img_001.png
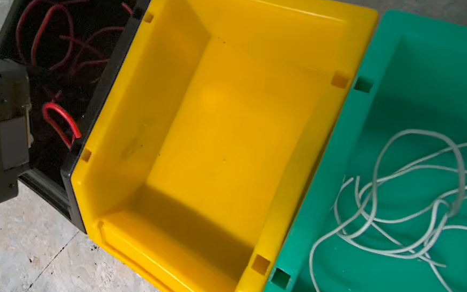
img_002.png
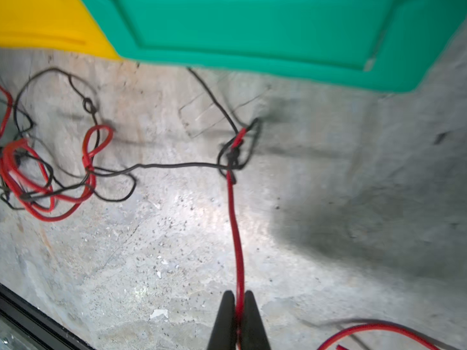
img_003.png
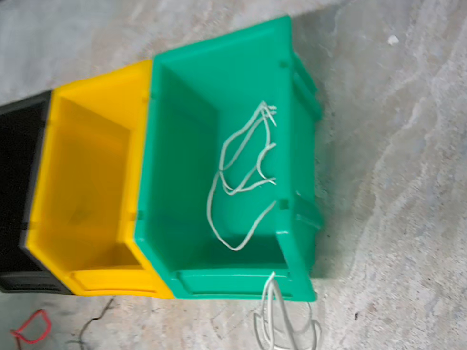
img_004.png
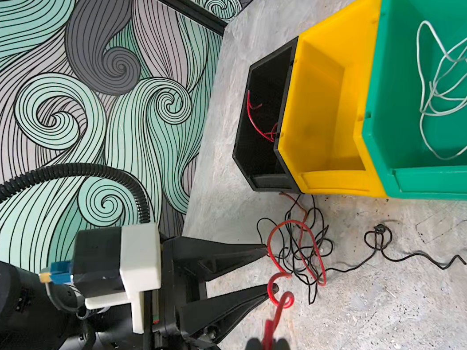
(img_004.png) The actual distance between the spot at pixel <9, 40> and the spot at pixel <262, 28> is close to 549 mm.
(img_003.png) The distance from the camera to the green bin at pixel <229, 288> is 242 mm.
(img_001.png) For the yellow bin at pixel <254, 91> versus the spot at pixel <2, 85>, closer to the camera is the spot at pixel <2, 85>.
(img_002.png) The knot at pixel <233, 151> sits 124 mm from the camera.
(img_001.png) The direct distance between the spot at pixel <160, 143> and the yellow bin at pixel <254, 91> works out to 78 mm.
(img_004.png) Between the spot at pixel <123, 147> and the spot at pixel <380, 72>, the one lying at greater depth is the spot at pixel <123, 147>.
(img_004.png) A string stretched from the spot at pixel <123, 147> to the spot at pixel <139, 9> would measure 351 mm.
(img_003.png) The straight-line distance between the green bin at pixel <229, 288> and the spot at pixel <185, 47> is 175 mm.
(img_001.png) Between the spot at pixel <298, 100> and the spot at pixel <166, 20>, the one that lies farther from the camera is the spot at pixel <298, 100>.
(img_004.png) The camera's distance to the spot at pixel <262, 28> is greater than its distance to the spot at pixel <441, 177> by 445 mm.
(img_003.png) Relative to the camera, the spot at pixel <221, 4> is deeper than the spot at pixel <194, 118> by 76 mm.
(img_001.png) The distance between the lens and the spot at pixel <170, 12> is 220 mm.
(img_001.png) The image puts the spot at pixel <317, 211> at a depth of 176 mm.
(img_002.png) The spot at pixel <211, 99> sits 125 mm from the camera.
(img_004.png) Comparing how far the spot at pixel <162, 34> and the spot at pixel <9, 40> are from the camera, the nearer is the spot at pixel <9, 40>.
